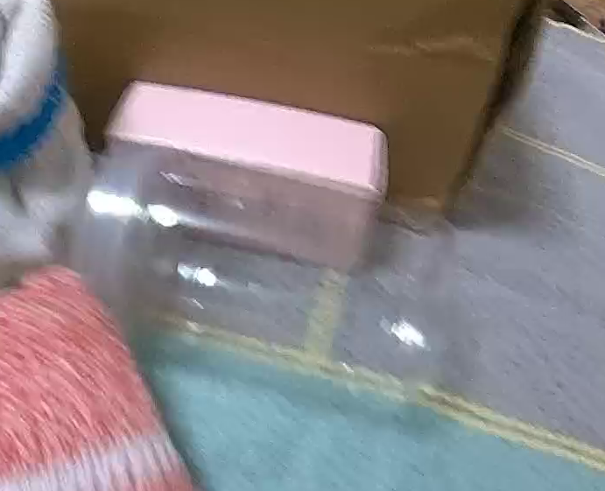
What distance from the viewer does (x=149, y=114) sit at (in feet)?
0.63

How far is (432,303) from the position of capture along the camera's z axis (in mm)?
211

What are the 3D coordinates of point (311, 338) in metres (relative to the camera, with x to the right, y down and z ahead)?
(0.003, 0.027, 0.192)

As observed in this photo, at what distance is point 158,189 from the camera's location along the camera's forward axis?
0.16 m

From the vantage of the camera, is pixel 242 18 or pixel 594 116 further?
pixel 594 116

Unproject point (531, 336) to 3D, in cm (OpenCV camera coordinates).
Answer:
(7.8, 2.7, 21.0)

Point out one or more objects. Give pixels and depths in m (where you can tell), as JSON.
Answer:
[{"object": "clear plastic jar", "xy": [249, 270]}, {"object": "pink box", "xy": [249, 156], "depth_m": 0.187}, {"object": "blue band", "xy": [1, 148]}]

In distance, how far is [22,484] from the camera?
114 millimetres

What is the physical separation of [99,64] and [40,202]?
7.4 cm

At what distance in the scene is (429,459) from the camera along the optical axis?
0.565 ft

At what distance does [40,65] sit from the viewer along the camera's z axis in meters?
0.14

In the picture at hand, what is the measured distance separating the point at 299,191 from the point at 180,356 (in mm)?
59

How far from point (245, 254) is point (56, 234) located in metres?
0.07

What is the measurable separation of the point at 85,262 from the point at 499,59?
4.98 inches

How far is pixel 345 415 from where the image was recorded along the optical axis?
177 mm

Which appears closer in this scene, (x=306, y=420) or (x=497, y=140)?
(x=306, y=420)

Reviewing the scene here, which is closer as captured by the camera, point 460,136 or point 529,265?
point 460,136

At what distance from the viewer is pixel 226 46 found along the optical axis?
0.621ft
